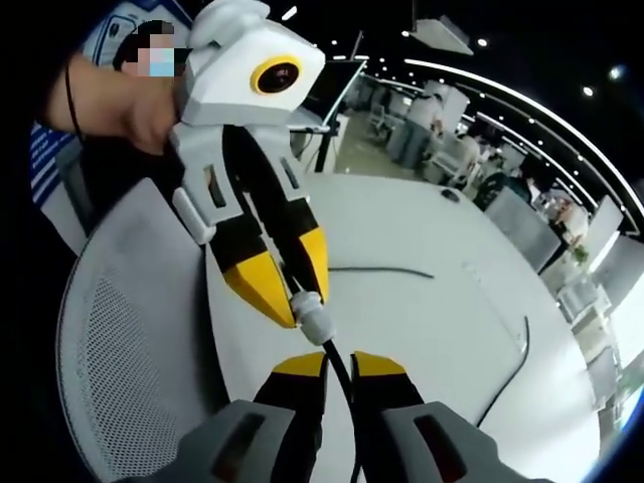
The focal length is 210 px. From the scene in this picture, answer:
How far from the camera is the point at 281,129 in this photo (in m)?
0.13

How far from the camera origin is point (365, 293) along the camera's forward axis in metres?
0.36

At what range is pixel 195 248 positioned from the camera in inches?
12.57

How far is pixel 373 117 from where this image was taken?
162.10 inches

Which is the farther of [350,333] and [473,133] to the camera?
[473,133]

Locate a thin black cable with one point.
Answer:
(341,377)

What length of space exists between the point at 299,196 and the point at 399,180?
776 millimetres

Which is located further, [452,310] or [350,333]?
[452,310]

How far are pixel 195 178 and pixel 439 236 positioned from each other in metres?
0.62

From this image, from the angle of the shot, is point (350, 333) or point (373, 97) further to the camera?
point (373, 97)

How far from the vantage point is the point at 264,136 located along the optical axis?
0.402 feet

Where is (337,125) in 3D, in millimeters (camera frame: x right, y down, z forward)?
(22, -445, 667)

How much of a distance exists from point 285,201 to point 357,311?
0.24 meters

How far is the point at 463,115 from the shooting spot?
3393mm

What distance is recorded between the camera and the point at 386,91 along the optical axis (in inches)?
158.97

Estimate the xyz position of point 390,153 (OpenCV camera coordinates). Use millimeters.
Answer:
(1071, -1740, 3452)

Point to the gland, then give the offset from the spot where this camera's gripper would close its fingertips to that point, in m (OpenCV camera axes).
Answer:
(312, 314), offset (-0.015, -0.025, -0.008)

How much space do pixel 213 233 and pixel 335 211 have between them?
17.05 inches

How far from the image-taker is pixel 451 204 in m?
0.81
